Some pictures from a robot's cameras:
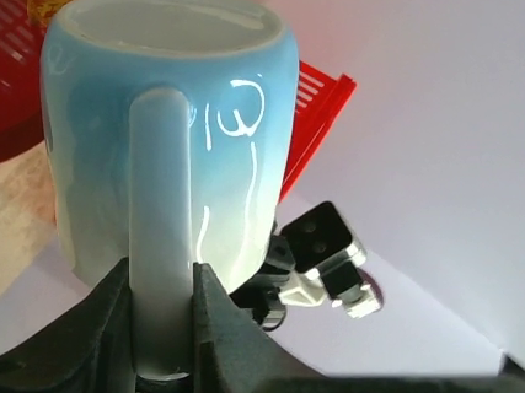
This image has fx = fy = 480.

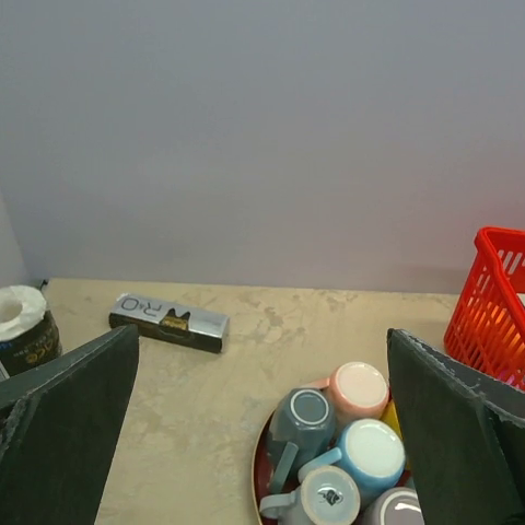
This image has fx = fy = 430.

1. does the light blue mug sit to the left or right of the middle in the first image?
left
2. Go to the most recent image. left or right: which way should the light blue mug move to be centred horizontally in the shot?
left
